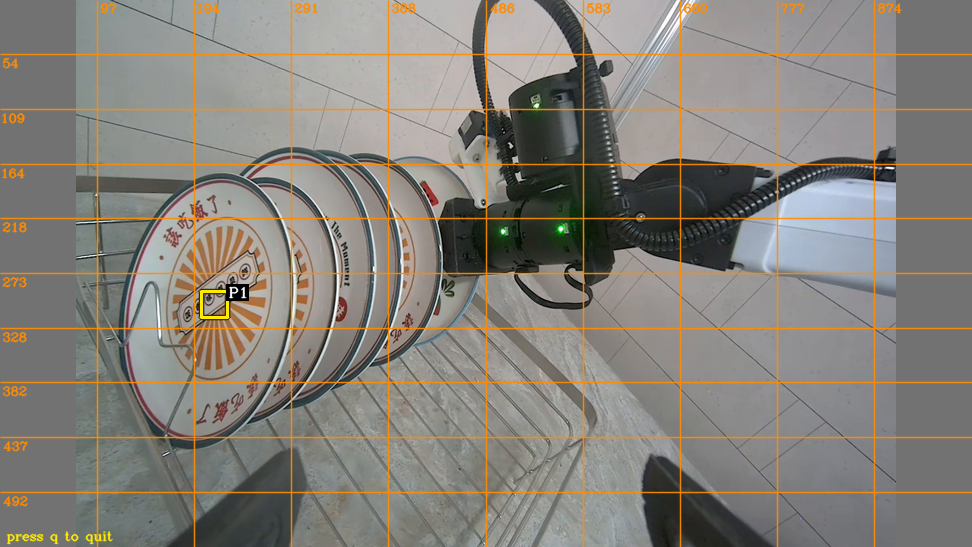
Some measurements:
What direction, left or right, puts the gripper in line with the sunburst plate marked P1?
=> left
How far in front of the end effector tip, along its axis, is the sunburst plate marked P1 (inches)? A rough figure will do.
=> 7
